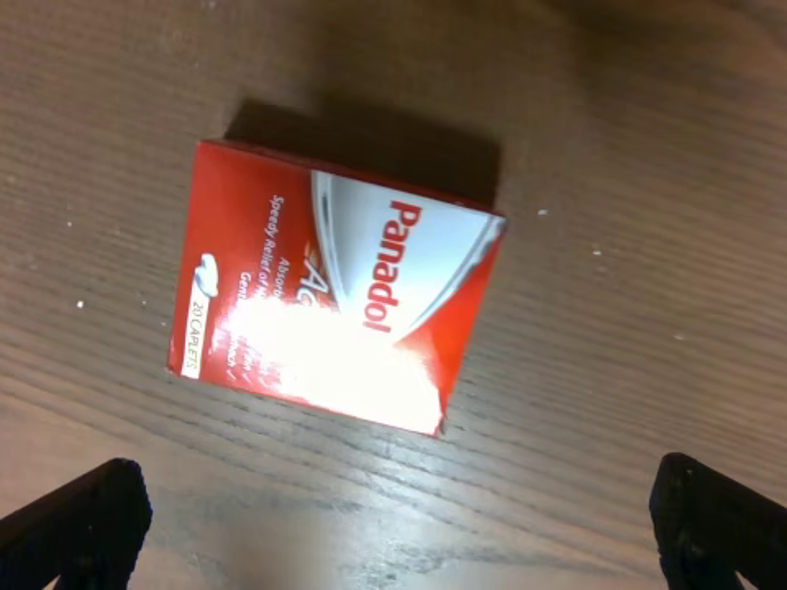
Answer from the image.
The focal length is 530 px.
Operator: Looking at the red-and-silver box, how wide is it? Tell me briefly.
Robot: A grasp on the red-and-silver box requires a jaw opening of about 8.2 centimetres.
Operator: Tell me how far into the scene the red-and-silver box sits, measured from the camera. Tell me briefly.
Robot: Relative to the camera, the red-and-silver box sits at a depth of 14.4 centimetres.
